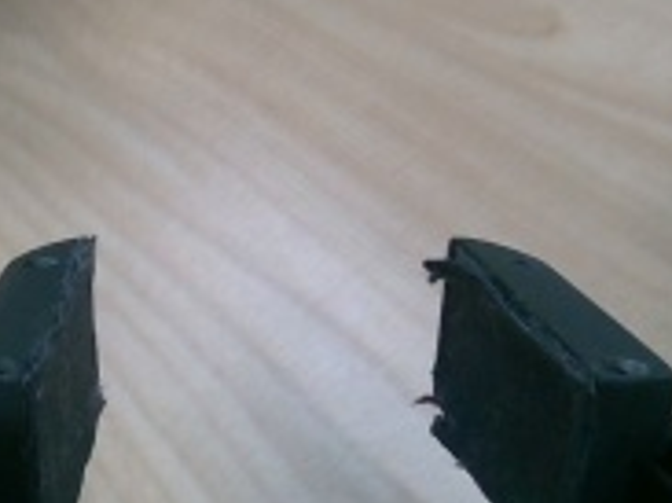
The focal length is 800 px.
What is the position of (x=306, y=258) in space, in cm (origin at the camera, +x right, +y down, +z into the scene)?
(-0.7, 0.2, 17.1)

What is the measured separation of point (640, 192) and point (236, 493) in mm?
103

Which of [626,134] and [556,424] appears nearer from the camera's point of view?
[556,424]

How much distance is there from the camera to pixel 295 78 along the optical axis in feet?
0.66

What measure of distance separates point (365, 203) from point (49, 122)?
84mm

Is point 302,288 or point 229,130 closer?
point 302,288

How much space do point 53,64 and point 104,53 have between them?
1.4 centimetres

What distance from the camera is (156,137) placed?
0.628 ft

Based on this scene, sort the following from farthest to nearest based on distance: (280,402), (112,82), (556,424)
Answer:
(112,82)
(280,402)
(556,424)

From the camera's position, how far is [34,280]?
0.288ft

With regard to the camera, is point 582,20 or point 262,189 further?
point 582,20

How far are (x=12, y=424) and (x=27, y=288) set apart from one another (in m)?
0.02

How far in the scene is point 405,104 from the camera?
0.19 m

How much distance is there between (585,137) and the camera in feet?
0.61

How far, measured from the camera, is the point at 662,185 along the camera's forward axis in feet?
0.58

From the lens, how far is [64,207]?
0.595ft

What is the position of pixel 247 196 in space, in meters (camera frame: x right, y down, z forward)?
(-0.020, -0.012, 0.181)

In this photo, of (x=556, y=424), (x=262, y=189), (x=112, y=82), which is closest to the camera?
(x=556, y=424)

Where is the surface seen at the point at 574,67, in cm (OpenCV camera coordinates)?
(5.4, -4.3, 19.8)

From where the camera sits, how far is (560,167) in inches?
7.16

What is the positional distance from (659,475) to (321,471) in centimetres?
8.0

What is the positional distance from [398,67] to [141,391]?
0.10 metres

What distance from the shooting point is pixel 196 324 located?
163 millimetres
